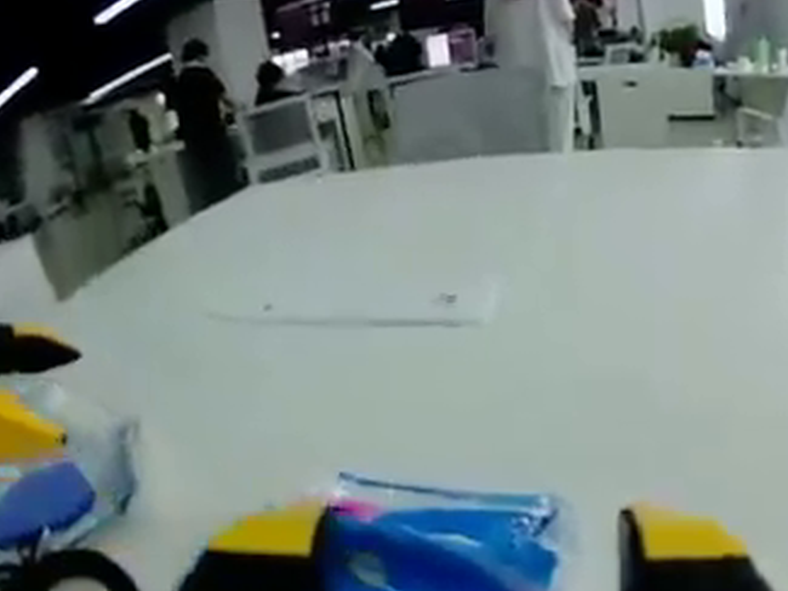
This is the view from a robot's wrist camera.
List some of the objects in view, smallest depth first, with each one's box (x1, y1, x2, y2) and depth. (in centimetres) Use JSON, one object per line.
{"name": "white chair", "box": [238, 97, 332, 184], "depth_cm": 272.0}
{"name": "green potted plant", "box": [652, 22, 703, 65], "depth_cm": 279.5}

